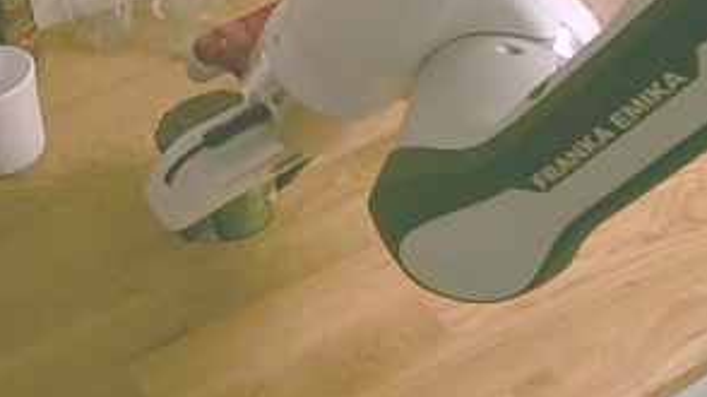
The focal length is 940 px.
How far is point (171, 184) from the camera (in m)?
0.566
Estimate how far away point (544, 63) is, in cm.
46.4
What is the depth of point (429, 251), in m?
0.435
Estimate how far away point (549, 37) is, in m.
0.469
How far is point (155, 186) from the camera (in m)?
0.582
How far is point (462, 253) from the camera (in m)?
0.427
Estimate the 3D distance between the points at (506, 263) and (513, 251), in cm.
0.8
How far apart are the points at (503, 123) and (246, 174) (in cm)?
22.2
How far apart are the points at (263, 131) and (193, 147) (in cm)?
5.2
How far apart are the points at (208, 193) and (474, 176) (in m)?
0.197
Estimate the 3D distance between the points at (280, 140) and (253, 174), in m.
0.039
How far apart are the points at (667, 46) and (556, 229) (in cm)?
10.7
